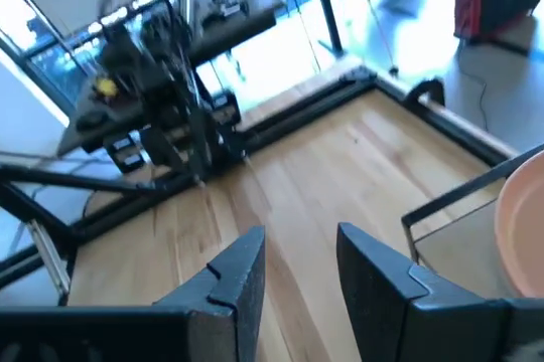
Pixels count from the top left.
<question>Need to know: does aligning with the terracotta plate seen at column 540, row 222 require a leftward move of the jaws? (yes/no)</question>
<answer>No.</answer>
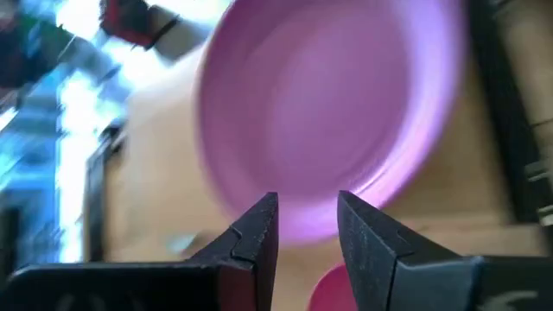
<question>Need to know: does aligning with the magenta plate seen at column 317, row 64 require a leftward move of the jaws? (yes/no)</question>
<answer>No.</answer>
